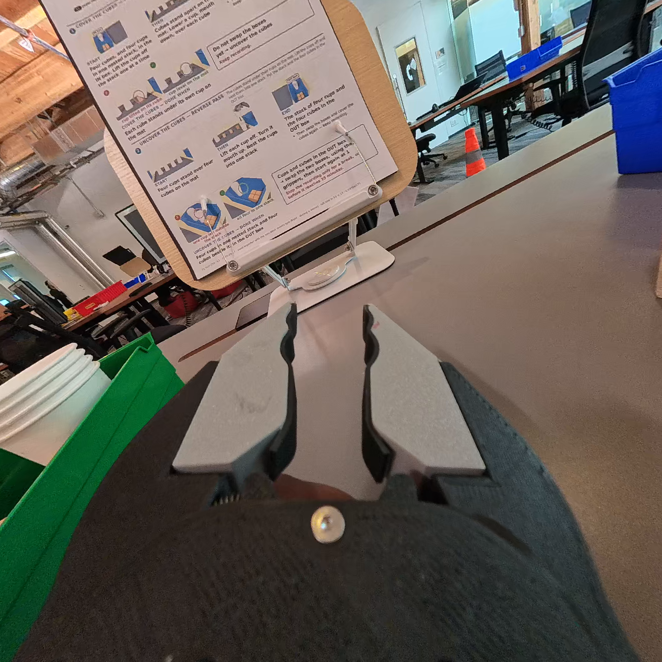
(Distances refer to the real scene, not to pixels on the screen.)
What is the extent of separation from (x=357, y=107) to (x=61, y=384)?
40.7 cm

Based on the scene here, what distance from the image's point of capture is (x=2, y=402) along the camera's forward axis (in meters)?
0.197

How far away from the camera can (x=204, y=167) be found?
0.337 m

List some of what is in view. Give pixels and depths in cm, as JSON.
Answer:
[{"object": "green bin", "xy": [118, 412], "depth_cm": 21.8}, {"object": "wooden stand", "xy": [392, 131], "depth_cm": 33.6}]

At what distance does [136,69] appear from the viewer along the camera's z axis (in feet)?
1.058

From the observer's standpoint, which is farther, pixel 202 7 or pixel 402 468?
pixel 202 7

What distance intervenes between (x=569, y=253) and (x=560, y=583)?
30.3 centimetres

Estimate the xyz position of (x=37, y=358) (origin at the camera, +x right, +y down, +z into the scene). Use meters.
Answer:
(-2.283, 0.213, 2.157)

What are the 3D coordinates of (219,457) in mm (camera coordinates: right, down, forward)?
(-26, 29, 65)

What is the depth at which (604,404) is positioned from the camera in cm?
14.9

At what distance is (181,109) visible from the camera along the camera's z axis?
1.074ft

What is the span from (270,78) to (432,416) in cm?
41.5

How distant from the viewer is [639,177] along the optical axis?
30.8 cm

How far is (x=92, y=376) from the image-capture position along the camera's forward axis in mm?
243

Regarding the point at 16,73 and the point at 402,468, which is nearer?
the point at 402,468

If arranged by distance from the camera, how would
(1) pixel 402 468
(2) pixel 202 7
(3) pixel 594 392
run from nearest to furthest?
(1) pixel 402 468 → (3) pixel 594 392 → (2) pixel 202 7

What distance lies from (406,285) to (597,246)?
17.6cm

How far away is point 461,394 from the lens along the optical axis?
0.268ft
